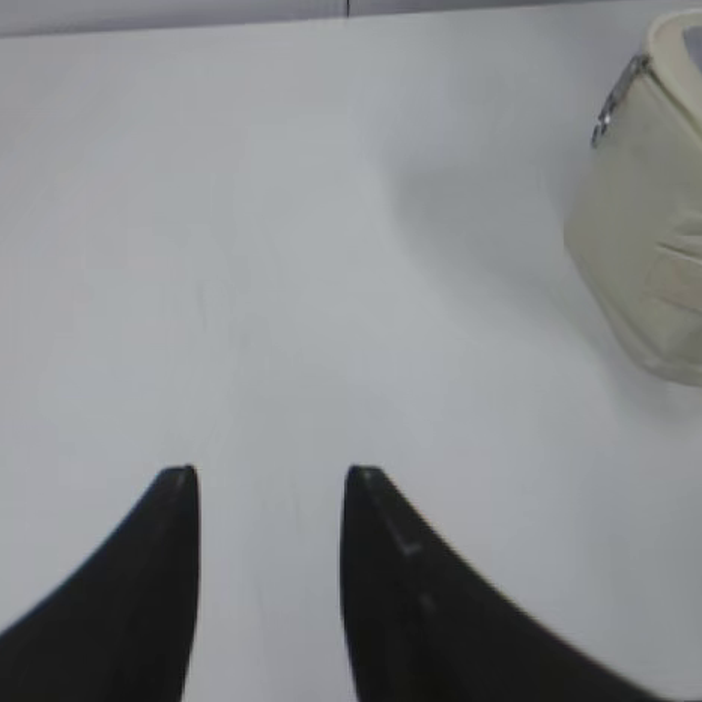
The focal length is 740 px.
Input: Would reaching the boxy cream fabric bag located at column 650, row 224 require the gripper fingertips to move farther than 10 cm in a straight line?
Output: Yes
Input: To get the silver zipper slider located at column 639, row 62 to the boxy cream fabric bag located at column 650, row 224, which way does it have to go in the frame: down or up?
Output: down
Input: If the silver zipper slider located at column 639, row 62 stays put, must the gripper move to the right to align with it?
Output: Yes
